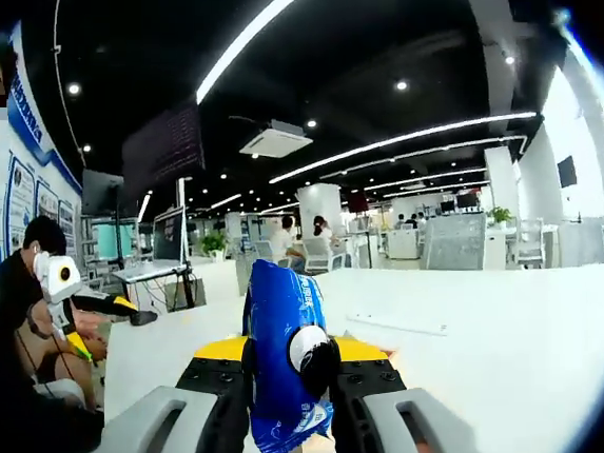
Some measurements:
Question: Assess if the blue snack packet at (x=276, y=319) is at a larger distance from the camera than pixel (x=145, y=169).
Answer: Nope.

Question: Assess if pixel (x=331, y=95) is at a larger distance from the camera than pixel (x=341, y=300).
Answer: Yep.

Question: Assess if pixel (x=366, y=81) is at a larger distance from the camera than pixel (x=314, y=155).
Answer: Nope.

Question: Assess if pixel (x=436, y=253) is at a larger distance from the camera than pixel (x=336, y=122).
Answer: Nope.

